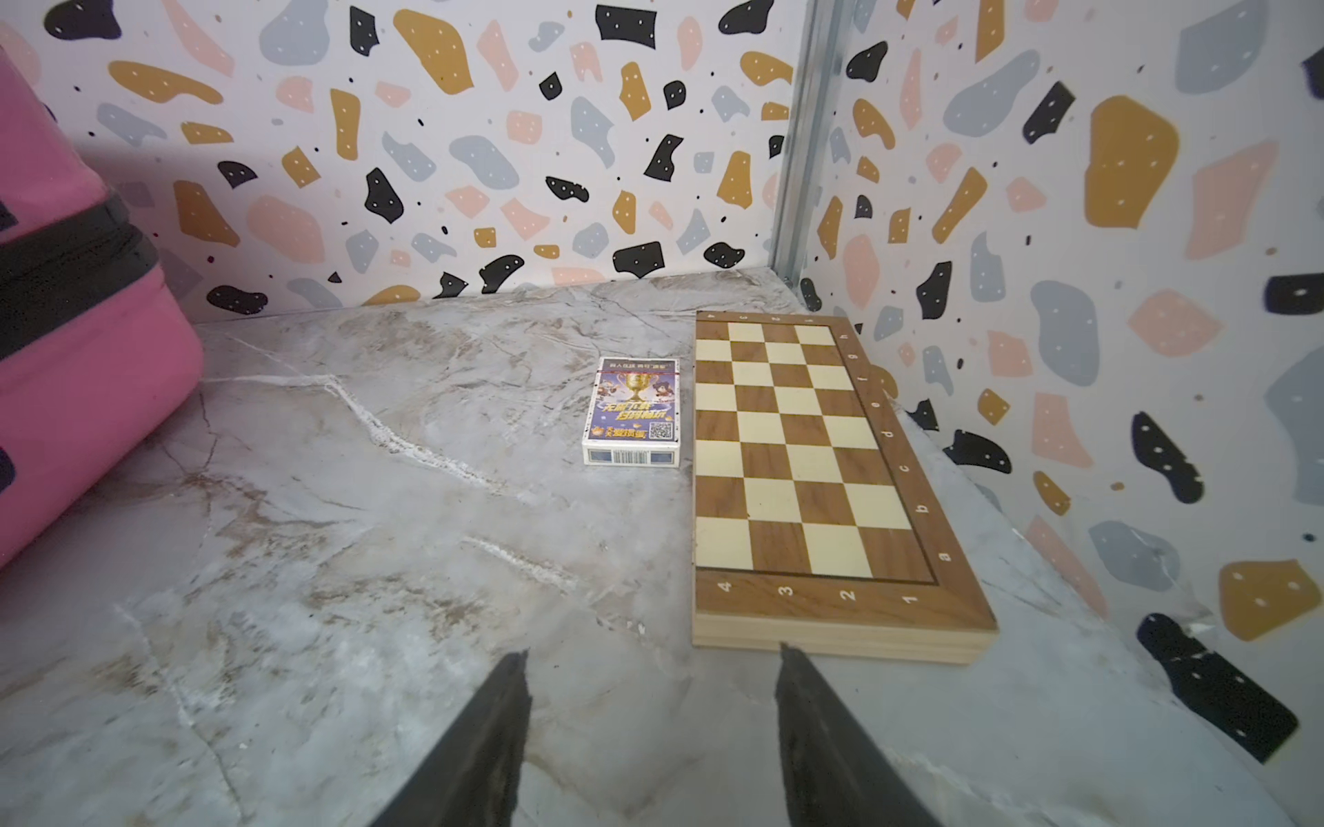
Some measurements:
the small printed card at column 632, row 429 breadth (inches) ... 2.2
the chessboard at column 829, row 558 depth (inches) ... 8.0
